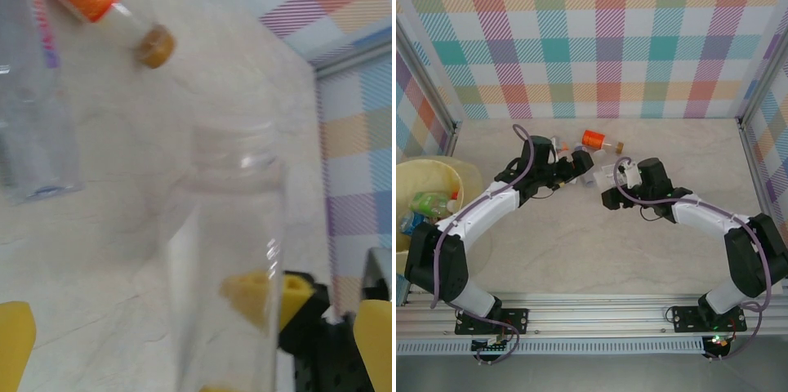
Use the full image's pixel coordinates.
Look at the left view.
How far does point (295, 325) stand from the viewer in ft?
0.759

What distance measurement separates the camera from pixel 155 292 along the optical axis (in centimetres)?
31.9

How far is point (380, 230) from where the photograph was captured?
2.158ft

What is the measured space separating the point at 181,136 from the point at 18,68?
0.646 feet

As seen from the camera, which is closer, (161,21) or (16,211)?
(16,211)

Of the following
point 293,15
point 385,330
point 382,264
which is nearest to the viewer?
point 385,330

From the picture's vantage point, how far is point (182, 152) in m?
0.372

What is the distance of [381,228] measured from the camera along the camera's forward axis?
65.7 cm

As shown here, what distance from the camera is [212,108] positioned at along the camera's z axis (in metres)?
0.424

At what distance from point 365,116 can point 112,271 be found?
64.6cm

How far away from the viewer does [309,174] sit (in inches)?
24.62

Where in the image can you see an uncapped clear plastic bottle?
(224, 270)

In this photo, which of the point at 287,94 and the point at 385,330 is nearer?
the point at 385,330

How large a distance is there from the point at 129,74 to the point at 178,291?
0.264 m

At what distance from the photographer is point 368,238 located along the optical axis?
0.672 m

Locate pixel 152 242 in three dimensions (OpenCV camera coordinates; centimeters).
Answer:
(-4.4, 4.8, 32.4)

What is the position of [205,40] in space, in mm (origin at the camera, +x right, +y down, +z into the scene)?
(13, -209, 429)

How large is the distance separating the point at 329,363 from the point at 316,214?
450 mm
